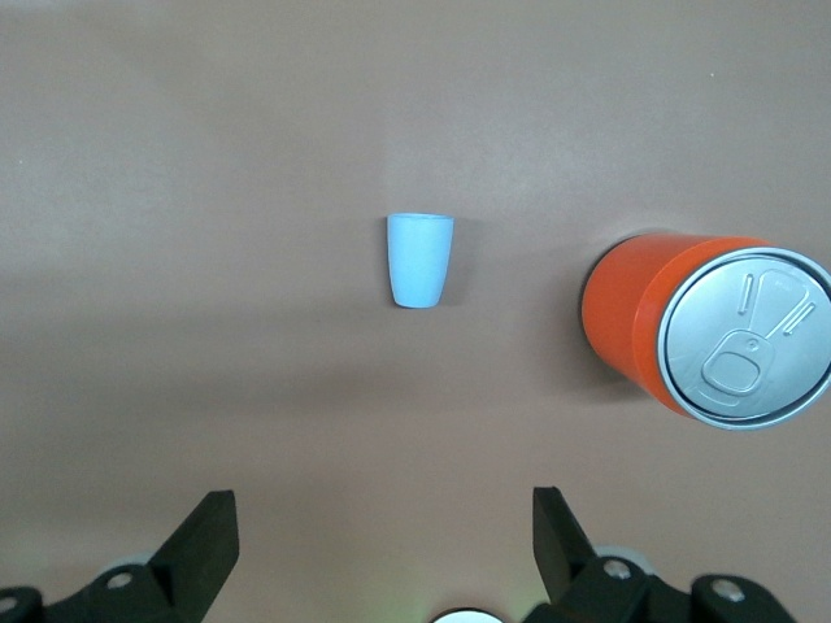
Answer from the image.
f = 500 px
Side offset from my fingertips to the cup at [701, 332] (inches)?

Right by 10.5in

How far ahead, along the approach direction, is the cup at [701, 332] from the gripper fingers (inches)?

11.2in

